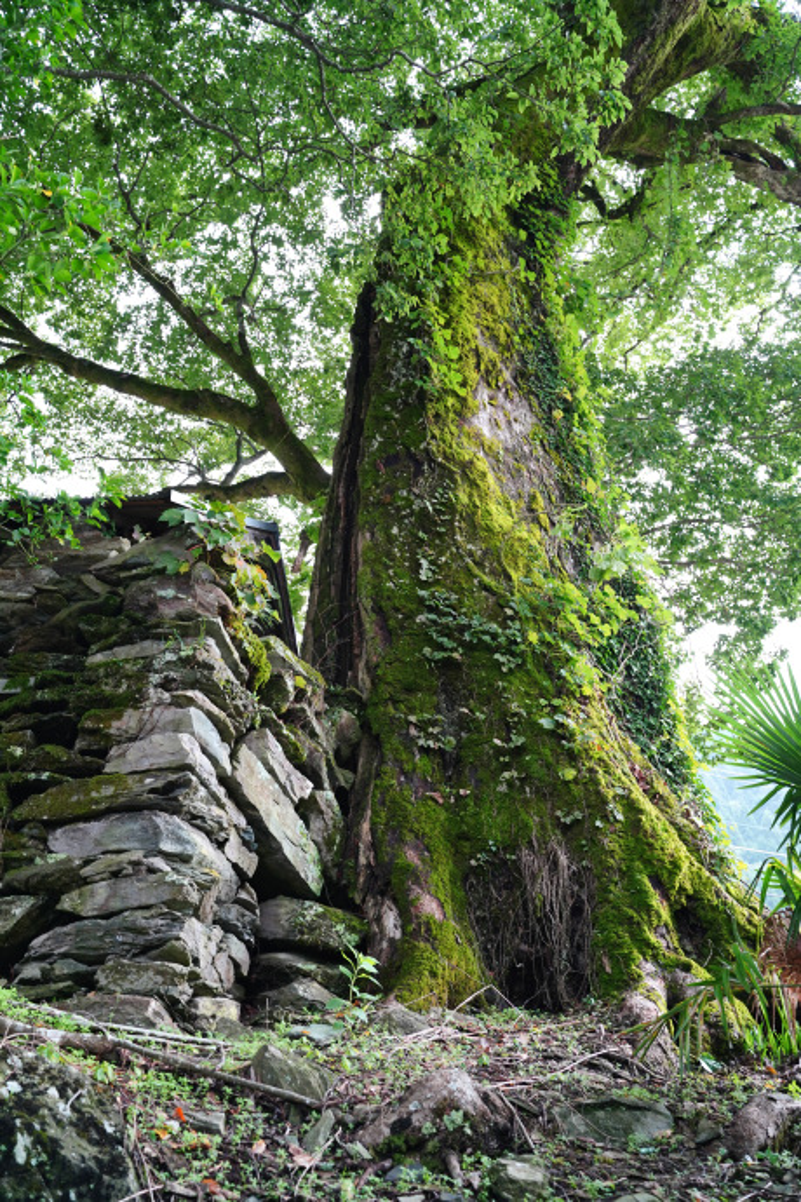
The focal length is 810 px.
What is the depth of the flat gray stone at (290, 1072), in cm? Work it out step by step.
Opposite edges: (251, 1059), (329, 1085)
Real size ~ 27.8 cm
Size in pixels = sqrt((329 - 251)**2 + (1085 - 1059)**2) = 82 px
Distance = focal length * real size / size in pixels = 810 * 27.8 / 82 = 274.6 cm
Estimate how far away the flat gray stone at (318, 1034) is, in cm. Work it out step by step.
Opposite edges: (287, 1035), (341, 1035)
Real size ~ 23.4 cm
Size in pixels = 341 - 287 = 54 px
Distance = focal length * real size / size in pixels = 810 * 23.4 / 54 = 351.0 cm
